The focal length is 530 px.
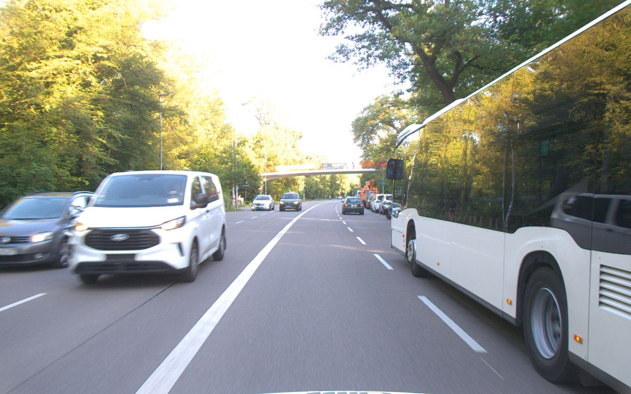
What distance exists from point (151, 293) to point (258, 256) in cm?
534

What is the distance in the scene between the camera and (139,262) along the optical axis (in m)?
9.42

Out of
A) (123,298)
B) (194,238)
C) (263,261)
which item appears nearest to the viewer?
(123,298)

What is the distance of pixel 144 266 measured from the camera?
9.49 metres

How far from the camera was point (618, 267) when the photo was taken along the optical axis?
3577 millimetres

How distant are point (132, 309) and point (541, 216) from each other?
5.16 meters

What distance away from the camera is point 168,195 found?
38.6ft

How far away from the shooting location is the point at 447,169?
35.0ft

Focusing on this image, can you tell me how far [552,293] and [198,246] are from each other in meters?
6.72

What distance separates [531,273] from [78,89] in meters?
30.3

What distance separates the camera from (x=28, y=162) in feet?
88.3

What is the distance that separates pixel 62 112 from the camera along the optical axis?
2517 centimetres

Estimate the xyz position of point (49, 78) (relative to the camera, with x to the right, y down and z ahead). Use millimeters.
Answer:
(-13208, -5603, 26578)

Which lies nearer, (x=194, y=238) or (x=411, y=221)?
(x=194, y=238)

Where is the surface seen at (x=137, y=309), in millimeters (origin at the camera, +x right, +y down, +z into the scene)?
(-2386, 1432, 7172)

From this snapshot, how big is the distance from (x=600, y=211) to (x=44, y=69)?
27465 mm

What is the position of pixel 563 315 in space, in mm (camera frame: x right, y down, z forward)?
(2065, 942, 4413)

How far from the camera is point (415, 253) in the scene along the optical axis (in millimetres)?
10295

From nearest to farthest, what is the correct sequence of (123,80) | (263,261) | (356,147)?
(263,261) < (123,80) < (356,147)

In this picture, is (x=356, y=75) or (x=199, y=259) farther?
(x=356, y=75)

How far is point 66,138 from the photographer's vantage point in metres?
25.8

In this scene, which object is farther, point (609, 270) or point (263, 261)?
point (263, 261)

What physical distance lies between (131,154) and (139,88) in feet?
15.0
